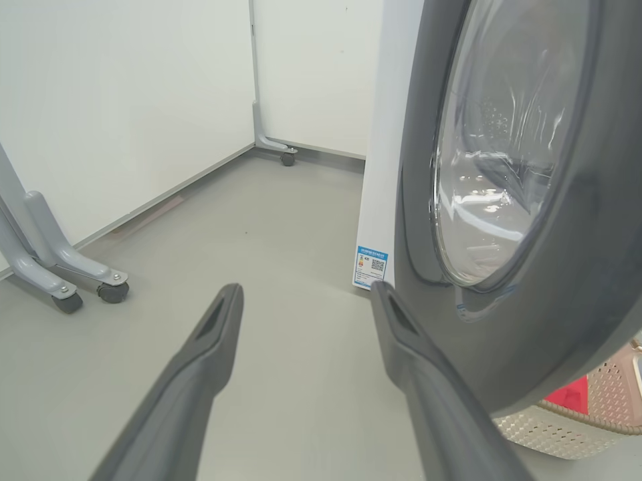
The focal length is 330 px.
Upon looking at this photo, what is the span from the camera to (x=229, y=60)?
3.512ft

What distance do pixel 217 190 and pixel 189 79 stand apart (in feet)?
1.103

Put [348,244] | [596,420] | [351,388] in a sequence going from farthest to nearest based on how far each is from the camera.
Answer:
[348,244], [351,388], [596,420]

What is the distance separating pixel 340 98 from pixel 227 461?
1.059 m

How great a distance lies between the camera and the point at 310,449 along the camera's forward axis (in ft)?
1.555

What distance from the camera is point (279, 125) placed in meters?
1.274

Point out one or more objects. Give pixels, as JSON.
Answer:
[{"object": "washing machine door", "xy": [608, 201]}]

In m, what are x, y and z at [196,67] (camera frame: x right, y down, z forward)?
(-0.370, -0.518, 0.972)

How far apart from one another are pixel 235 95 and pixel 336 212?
561mm

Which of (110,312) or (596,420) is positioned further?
(110,312)

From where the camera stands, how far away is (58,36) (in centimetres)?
64.3

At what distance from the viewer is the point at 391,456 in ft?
1.602

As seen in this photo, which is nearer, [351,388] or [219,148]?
[351,388]

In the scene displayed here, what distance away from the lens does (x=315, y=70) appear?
1.098m

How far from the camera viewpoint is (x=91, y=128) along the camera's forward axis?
0.763 meters

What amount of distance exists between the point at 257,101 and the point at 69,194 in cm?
74.5

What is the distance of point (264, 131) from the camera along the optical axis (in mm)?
1318

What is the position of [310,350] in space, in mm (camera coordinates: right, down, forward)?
(-19, 210, 613)
